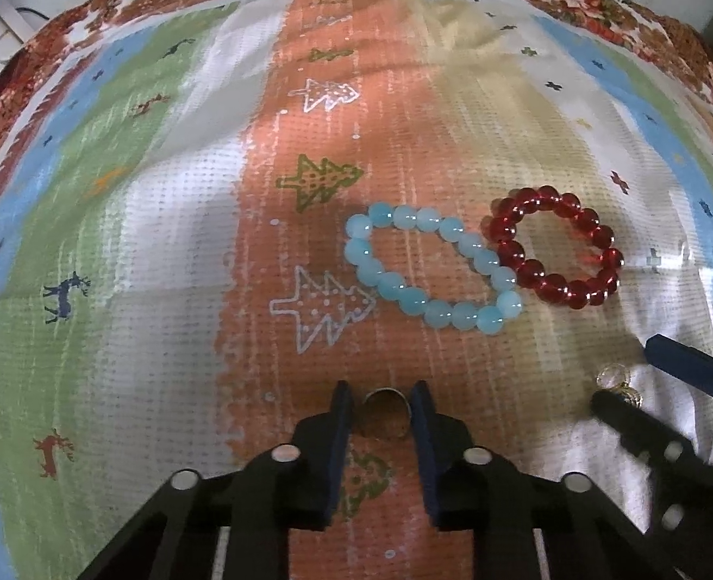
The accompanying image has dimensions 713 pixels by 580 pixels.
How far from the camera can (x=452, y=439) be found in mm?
81

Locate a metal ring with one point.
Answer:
(386, 412)

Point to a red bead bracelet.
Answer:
(556, 246)

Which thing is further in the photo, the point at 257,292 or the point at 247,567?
the point at 257,292

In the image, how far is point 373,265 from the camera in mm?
138

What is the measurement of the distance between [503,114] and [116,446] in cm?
27.7

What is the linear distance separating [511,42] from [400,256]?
11.17 inches

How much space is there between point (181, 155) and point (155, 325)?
0.098 m

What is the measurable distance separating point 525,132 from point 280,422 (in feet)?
0.687

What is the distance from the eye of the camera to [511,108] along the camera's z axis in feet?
0.614

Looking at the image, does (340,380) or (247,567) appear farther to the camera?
(340,380)

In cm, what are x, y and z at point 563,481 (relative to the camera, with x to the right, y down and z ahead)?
(4.7, 4.4, 5.7)

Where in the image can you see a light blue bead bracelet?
(432, 265)

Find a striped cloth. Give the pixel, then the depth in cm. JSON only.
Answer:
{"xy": [157, 225], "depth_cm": 14.3}

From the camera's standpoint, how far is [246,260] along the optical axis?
0.454ft

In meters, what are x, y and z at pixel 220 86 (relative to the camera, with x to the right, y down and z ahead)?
(-0.100, -0.148, 0.195)

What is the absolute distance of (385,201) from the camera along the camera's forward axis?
0.151 m

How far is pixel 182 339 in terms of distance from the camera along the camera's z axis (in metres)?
0.123

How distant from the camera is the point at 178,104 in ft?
0.619

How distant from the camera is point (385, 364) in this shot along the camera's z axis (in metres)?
0.122
